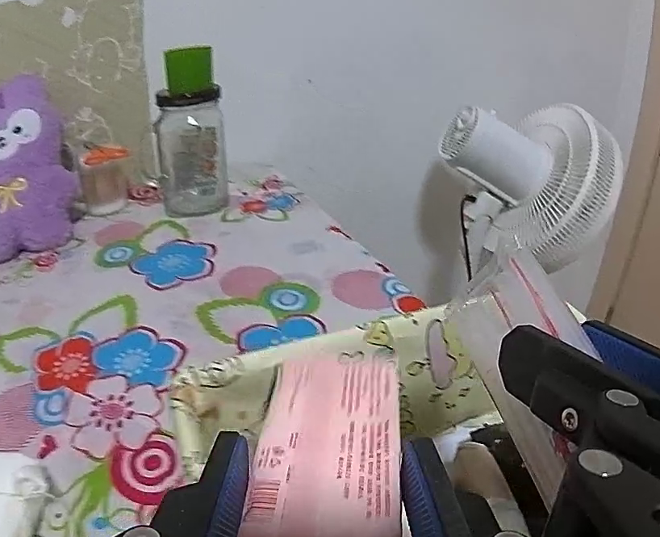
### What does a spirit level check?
A spirit level checks whether a surface is perfectly horizontal or vertical.

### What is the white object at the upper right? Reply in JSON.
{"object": "fan"}

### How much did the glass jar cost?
Can't tell from the photo.

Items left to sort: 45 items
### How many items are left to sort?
45 items

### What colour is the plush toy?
The plush toy is purple.

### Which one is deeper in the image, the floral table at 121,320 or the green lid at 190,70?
The green lid sits farther back.

